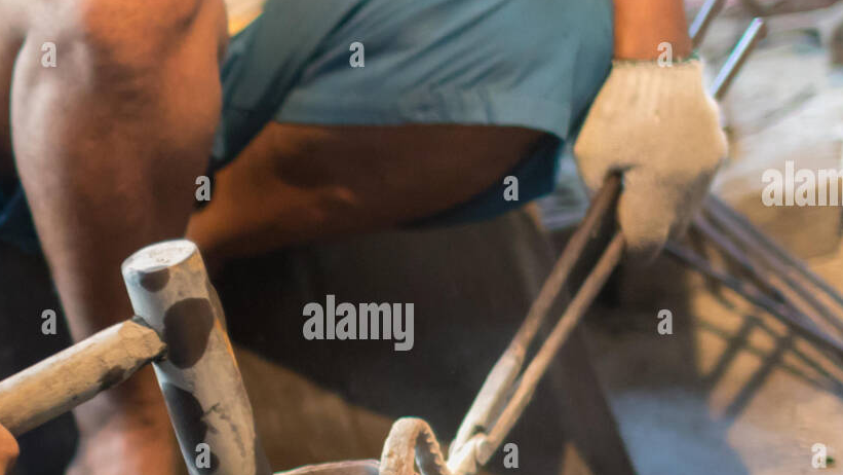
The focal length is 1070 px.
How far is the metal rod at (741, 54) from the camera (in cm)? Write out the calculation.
Opposite edges: (763, 19), (713, 97)
True size ≈ 12.2 cm
Size in pixels = √((763 - 713)² + (97 - 19)²) = 93 px
Depth = focal length · true size / size in pixels = 1070 · 12.2 / 93 = 140.4 cm
